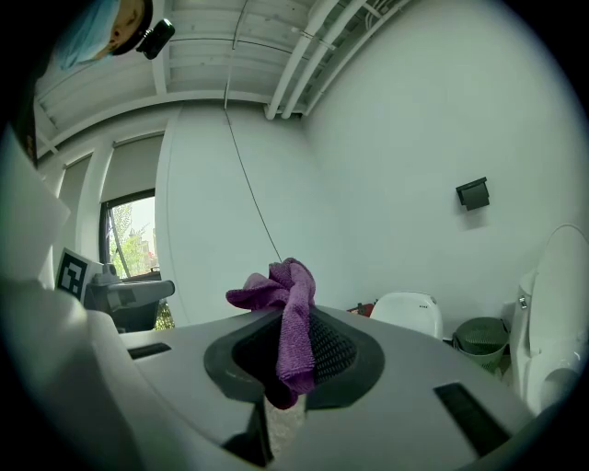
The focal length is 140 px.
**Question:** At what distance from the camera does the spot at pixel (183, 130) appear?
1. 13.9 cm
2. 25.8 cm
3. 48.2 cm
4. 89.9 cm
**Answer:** 4

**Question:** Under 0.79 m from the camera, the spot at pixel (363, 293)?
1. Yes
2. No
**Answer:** 2

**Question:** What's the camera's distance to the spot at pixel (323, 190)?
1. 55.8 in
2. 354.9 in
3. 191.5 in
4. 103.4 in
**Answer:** 1

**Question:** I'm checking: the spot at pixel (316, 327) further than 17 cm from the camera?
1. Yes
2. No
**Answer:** 2

